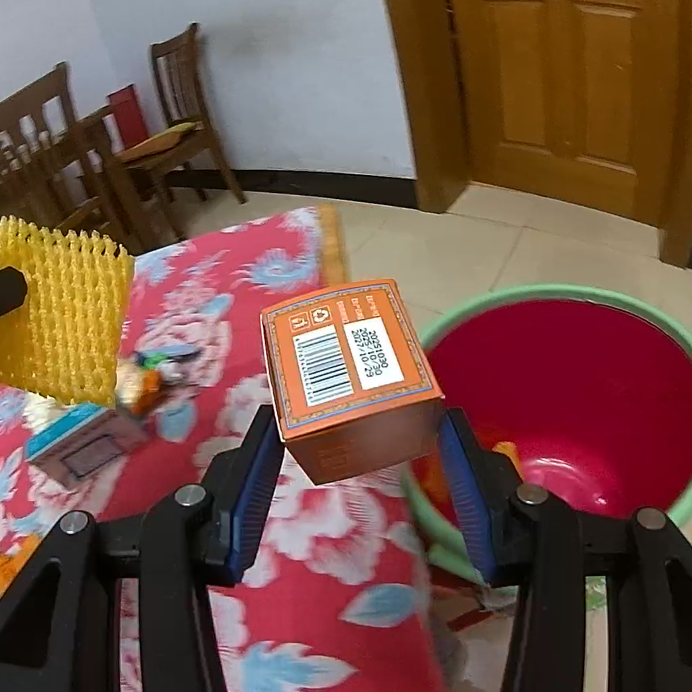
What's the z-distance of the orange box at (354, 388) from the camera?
It's roughly 10.4 centimetres from the lens.
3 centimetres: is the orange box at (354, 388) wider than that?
yes
